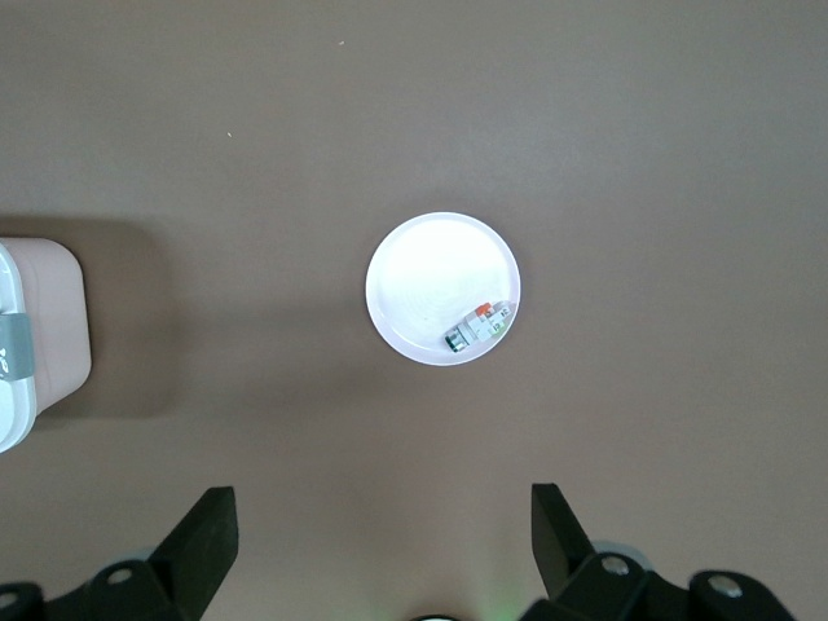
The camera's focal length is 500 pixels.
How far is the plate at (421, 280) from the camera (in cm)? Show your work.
True span ≈ 18.7 cm
Opposite edges: (365, 289), (520, 289)
Span in the image = 520 − 365 = 155 px
Distance from the camera = focal length × true span ÷ span in the image = 500 × 18.7 ÷ 155 = 60.3 cm
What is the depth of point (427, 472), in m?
0.661
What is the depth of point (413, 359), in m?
0.620
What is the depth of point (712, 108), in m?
0.573
